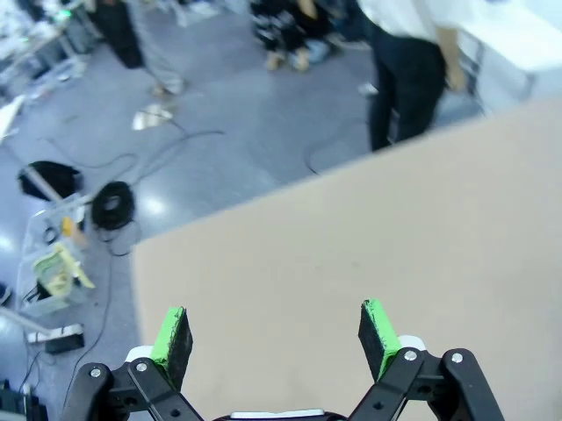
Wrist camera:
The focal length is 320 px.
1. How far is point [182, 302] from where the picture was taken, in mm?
500
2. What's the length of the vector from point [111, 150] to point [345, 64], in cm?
190.9
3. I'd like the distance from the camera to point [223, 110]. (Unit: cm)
214.3
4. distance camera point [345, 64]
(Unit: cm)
220.5
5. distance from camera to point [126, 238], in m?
1.744
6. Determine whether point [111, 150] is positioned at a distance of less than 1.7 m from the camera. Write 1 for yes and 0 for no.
0
